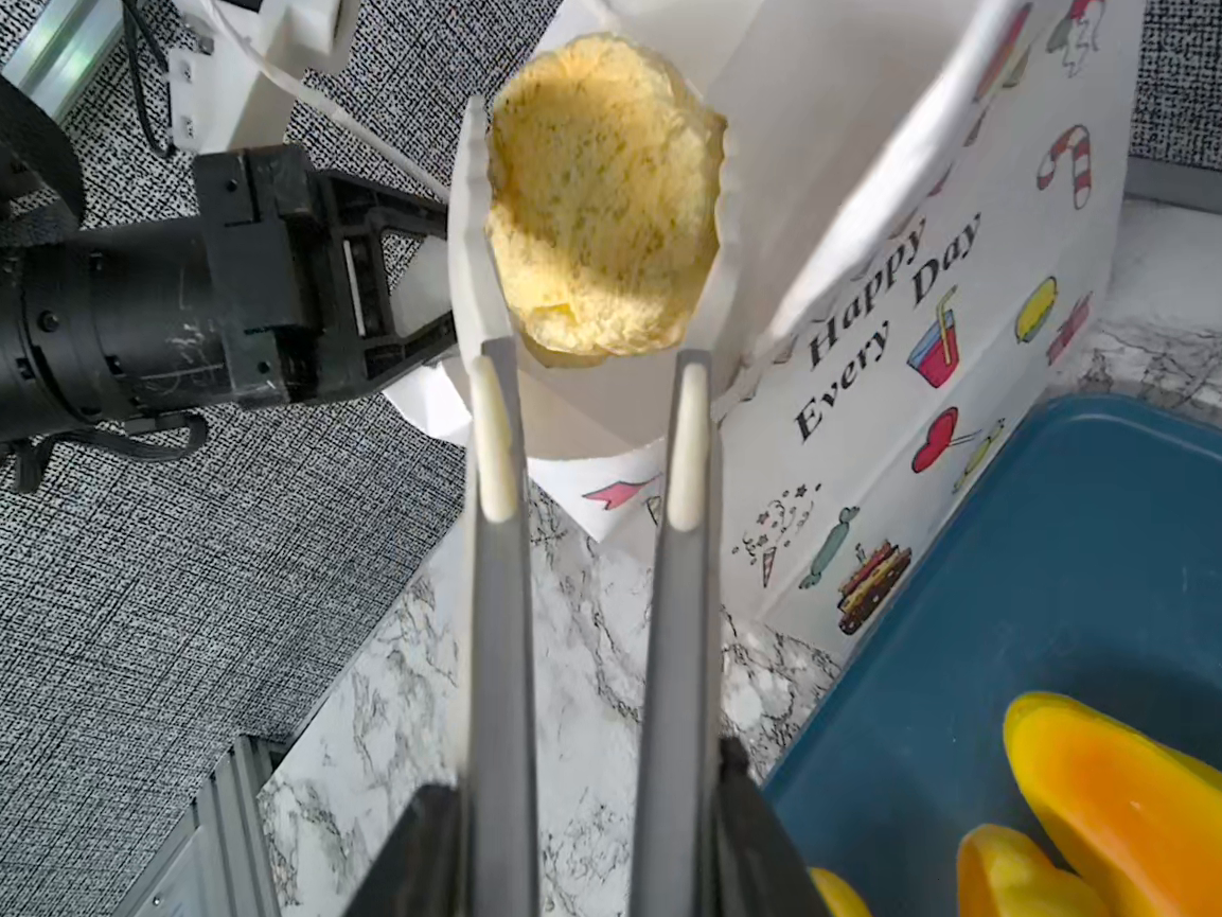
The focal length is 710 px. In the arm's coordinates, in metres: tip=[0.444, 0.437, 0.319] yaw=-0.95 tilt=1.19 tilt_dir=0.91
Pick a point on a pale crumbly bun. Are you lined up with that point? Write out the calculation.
Pale crumbly bun: at (606, 204)
Spot straight below the gripper: (582, 830)
Offset right in the picture ≈ 0.009 m
Offset up in the picture ≈ 0.112 m
Picture right, in the arm's axes = (cos(yaw), sin(yaw)) = (cos(-0.95), sin(-0.95)) = (0.582, -0.813)
Picture up, in the arm's axes = (-sin(yaw), cos(yaw)) = (0.813, 0.582)
Move = offset right × picture right + offset up × picture up = 0.009 × (0.582, -0.813) + 0.112 × (0.813, 0.582) = (0.096, 0.058) m
Goal = tip + move = (0.444, 0.437) + (0.096, 0.058) = (0.540, 0.495) m
Length of the move = √(0.096² + 0.058²) = 0.112 m
Lined up (within 0.02 m)? 0.112 ≥ 0.02, so no
